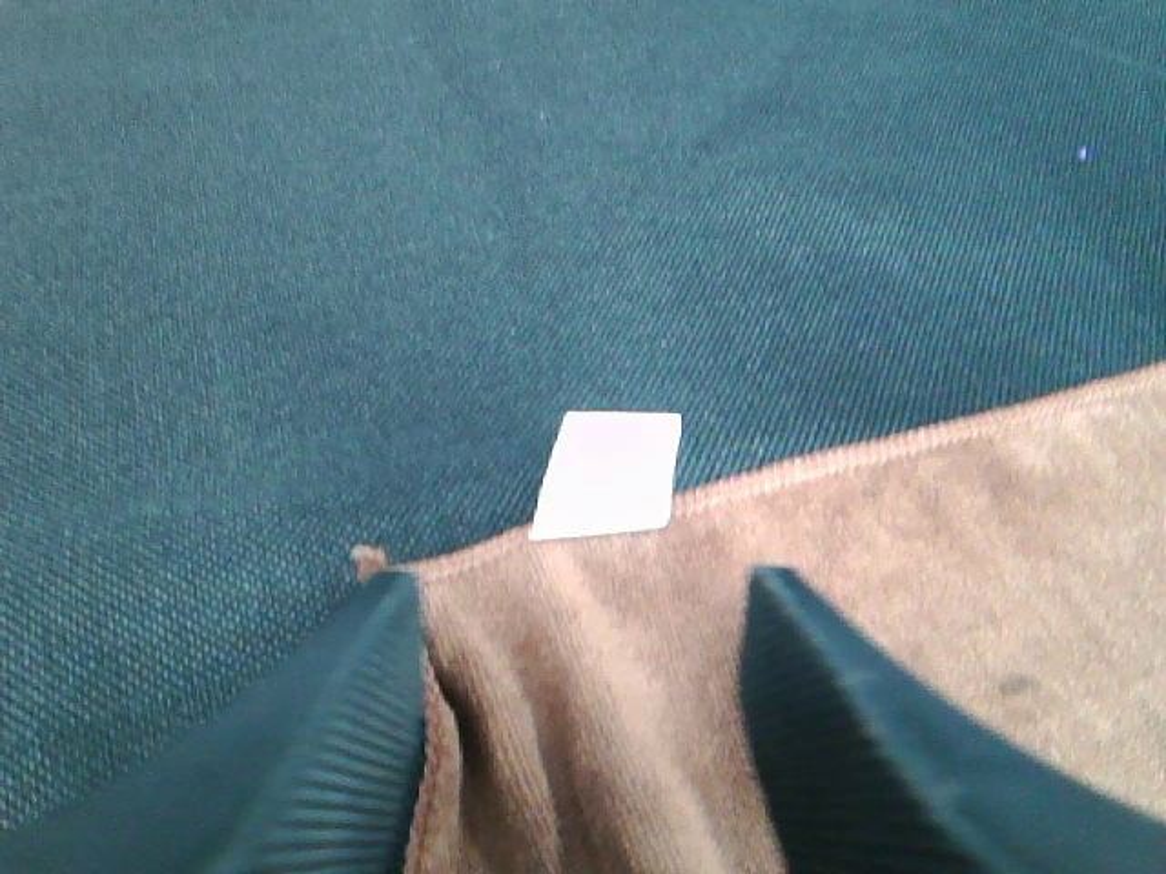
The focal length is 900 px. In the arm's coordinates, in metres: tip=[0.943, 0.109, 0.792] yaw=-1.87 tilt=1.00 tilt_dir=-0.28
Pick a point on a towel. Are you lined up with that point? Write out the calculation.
Towel: pixel (946, 583)
Going straight down, the gripper lands at: (576, 756)
Gap right in the image ~ 0.079 m
Gap up in the image ~ 0.037 m
Image right, in the arm's axes = (cos(yaw), sin(yaw)) = (cos(-1.87), sin(-1.87)) = (-0.295, -0.956)
Image up, in the arm's axes = (-sin(yaw), cos(yaw)) = (0.956, -0.295)
Move = gap right * image right + gap up * image up = 0.079 * (-0.295, -0.956) + 0.037 * (0.956, -0.295) = (0.012, -0.086) m
Goal = tip + move = (0.943, 0.109) + (0.012, -0.086) = (0.955, 0.023) m
Distance to move = sqrt(0.012**2 + (-0.086)**2) = 0.087 m
Lined up (within 0.02 m)? 0.087 >= 0.02, so no
